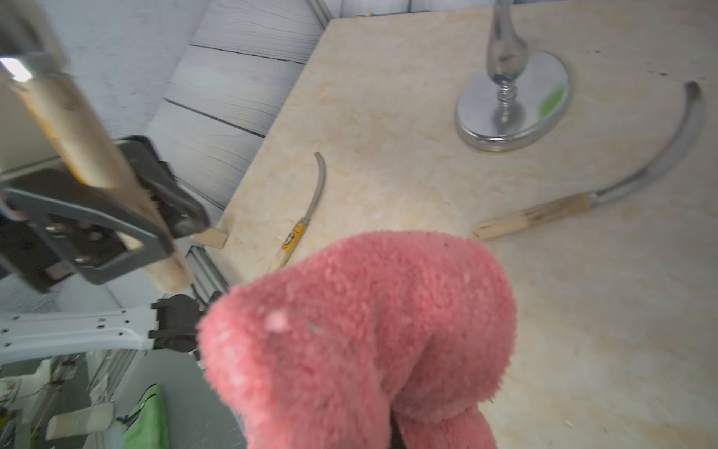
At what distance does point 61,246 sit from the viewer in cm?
14.8

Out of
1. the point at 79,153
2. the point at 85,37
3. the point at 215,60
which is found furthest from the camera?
the point at 215,60

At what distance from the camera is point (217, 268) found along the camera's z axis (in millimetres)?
661

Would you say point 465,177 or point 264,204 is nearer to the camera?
point 465,177

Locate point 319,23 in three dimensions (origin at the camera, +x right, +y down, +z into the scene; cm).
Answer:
(-9.6, -55.5, 69.6)

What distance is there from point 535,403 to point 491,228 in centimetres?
18.9

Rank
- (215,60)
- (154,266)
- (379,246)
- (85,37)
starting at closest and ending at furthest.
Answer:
(379,246), (154,266), (85,37), (215,60)

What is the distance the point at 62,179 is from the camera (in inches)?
5.17

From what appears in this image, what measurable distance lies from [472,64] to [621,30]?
181mm

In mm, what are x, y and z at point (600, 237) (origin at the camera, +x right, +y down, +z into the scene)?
(280, -2, 286)

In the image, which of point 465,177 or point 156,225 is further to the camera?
point 465,177

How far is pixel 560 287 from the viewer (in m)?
0.29

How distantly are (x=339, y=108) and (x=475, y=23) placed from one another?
0.971 ft

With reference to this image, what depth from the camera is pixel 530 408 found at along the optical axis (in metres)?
0.28

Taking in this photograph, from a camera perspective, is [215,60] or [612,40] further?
[215,60]

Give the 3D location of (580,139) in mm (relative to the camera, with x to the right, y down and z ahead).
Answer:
(288, -118, 321)

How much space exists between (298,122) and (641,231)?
64.8 centimetres

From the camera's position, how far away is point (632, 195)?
0.923 feet

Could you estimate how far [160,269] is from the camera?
0.16 meters

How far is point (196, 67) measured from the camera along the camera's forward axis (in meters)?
0.56

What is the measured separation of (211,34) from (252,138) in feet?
0.71

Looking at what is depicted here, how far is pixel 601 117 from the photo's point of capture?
1.034 feet

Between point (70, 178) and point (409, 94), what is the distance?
0.49 m
